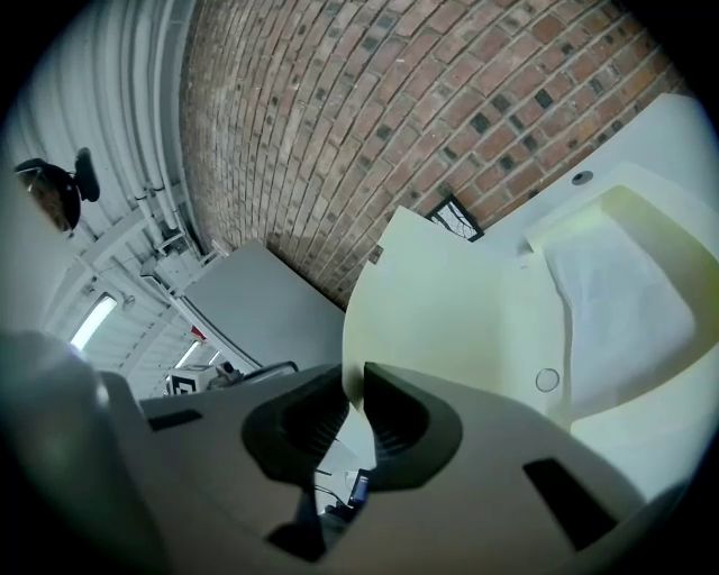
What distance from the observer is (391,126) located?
1.195 feet

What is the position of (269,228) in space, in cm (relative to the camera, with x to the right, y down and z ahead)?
(-51.5, -31.9, 90.0)

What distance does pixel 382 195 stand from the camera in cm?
52.4

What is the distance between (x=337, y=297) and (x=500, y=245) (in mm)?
887

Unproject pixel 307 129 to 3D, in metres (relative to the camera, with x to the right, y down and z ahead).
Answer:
(-0.171, -0.523, 0.449)

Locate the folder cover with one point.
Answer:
[449, 303]

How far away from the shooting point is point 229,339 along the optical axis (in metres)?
0.64

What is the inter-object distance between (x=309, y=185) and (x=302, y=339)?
71.2cm

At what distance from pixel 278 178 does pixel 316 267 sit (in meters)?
0.50

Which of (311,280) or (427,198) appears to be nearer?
(427,198)

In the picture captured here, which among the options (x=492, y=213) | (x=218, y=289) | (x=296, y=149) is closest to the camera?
(x=492, y=213)

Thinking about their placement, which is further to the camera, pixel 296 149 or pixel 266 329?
pixel 266 329

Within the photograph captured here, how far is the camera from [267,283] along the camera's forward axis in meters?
0.85

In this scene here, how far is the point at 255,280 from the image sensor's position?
2.686 ft

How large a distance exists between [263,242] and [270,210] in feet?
0.98

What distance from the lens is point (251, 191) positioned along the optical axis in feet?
2.48

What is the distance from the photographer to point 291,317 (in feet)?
2.76

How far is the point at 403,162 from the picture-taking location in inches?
16.65
